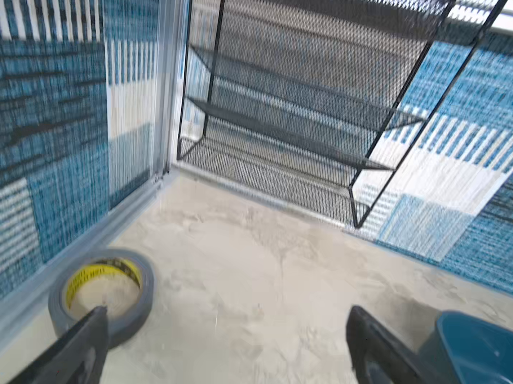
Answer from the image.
> Is 60 cm more than the distance from the fingertips to the grey tape roll? Answer in JSON.
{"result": true}
